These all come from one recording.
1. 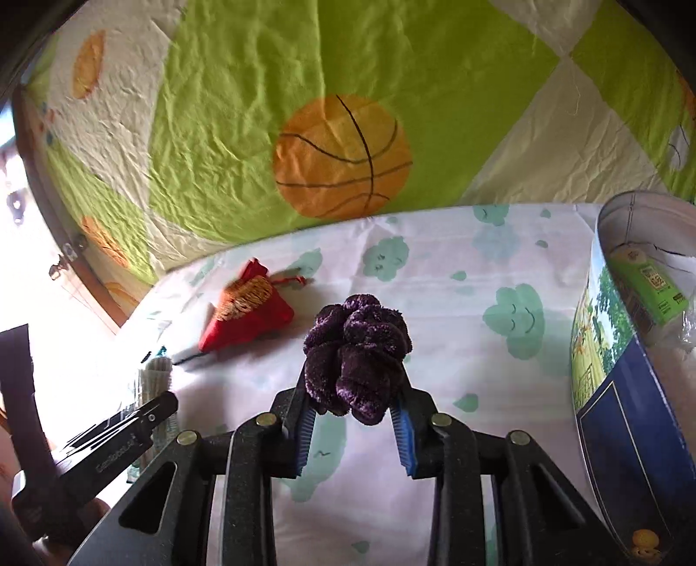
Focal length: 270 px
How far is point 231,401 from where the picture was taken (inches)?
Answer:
The camera is separated from point 231,401 by 7.1 inches.
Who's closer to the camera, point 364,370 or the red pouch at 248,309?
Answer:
For point 364,370 versus the red pouch at 248,309, closer to the camera is point 364,370.
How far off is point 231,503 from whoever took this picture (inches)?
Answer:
Point 231,503 appears at a camera distance of 1.7 inches.
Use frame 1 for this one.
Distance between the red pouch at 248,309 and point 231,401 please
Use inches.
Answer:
The 3D distance between the red pouch at 248,309 and point 231,401 comes to 2.9 inches.
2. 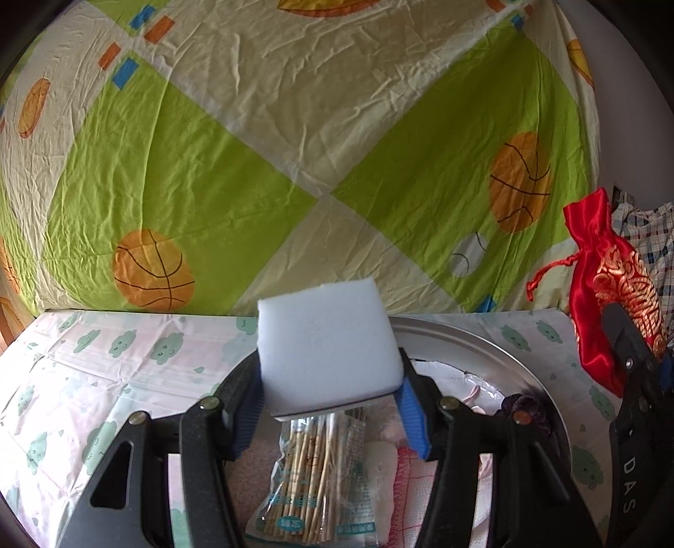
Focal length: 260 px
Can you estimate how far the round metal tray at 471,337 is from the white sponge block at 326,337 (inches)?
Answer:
The round metal tray at 471,337 lies at a distance from the white sponge block at 326,337 of about 7.5 inches.
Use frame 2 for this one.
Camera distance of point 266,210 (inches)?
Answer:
The depth at point 266,210 is 11.2 inches.
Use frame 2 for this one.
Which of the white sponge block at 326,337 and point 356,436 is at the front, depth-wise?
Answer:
Of the white sponge block at 326,337 and point 356,436, the shallower in depth is the white sponge block at 326,337.
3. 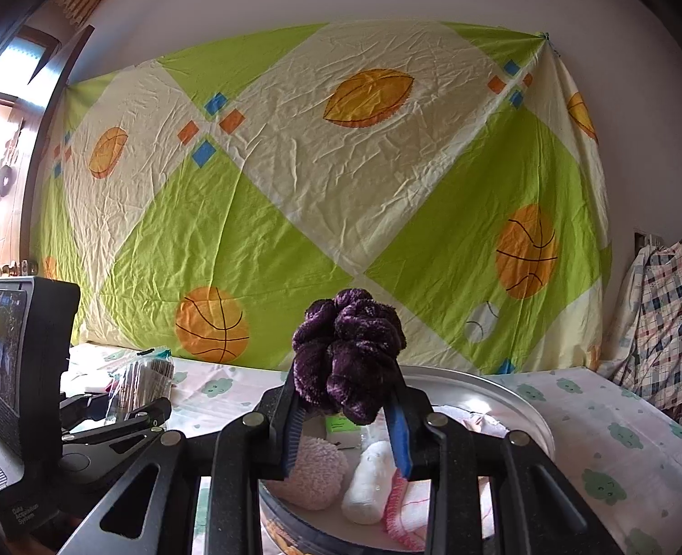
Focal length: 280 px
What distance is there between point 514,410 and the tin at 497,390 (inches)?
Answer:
Point 514,410 and the tin at 497,390 sit about 1.3 inches from each other.
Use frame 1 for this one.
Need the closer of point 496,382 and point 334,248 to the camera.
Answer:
Measured from the camera, the closer of point 496,382 and point 334,248 is point 496,382.
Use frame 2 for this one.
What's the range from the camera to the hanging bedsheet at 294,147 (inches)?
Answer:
From the lens, the hanging bedsheet at 294,147 is about 9.8 inches away.
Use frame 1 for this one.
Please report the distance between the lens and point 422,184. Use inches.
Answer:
Looking through the camera, point 422,184 is about 10.3 inches away.
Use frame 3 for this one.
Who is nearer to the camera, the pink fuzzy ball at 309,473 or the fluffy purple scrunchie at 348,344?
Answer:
Of the pink fuzzy ball at 309,473 and the fluffy purple scrunchie at 348,344, nearest the camera position is the fluffy purple scrunchie.
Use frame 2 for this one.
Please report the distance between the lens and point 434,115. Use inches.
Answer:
Looking through the camera, point 434,115 is about 9.5 inches away.
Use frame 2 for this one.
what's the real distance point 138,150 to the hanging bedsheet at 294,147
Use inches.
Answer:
The segment joining point 138,150 and the hanging bedsheet at 294,147 has a length of 7.8 inches.
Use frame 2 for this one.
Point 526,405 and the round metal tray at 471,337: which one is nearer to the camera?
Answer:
Of point 526,405 and the round metal tray at 471,337, the shallower in depth is point 526,405.
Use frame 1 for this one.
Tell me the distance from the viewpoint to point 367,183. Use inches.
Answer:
The camera sees point 367,183 at a depth of 10.5 inches.
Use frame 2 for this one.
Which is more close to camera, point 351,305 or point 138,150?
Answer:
Comparing how far point 351,305 and point 138,150 are from the camera, the nearer is point 351,305.
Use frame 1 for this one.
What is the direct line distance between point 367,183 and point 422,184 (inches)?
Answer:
Straight-line distance, point 367,183 to point 422,184: 2.4 inches.
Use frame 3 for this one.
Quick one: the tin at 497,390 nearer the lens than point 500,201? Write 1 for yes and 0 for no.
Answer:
1
